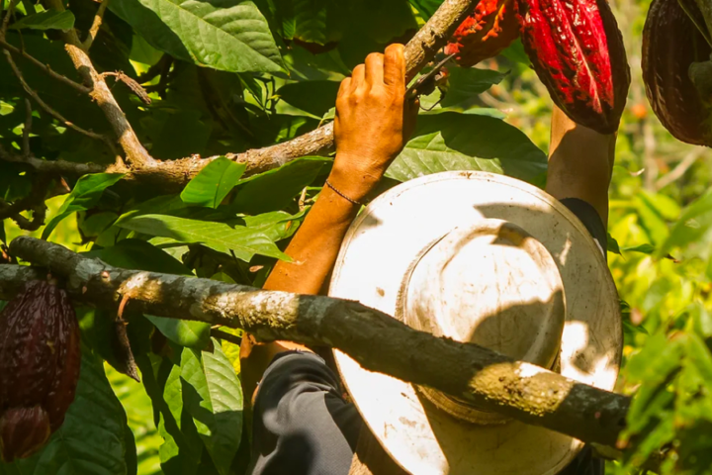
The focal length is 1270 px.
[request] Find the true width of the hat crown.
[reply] approximately 0.16 meters
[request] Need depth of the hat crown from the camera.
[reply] approximately 1.48 meters
